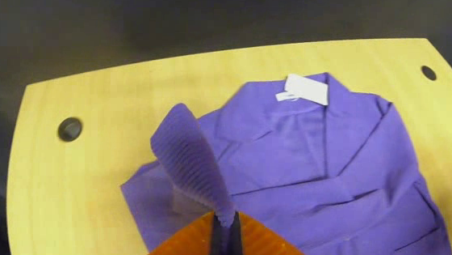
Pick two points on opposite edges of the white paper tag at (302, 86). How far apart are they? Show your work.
True span ≈ 9.1 cm
Edge pixels: (285, 81), (327, 95)
Span in the image = √((327 - 285)² + (95 - 81)²) = 44 px
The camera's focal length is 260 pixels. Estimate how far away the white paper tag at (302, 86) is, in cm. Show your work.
Distance from the camera = focal length · true span / span in the image = 260 · 9.1 / 44 = 53.8 cm
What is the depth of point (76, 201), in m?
0.356
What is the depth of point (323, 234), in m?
0.327
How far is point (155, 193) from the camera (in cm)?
35.3
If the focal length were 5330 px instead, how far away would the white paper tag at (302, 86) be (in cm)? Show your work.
Distance from the camera = focal length · true span / span in the image = 5330 · 9.1 / 44 = 1102.3 cm
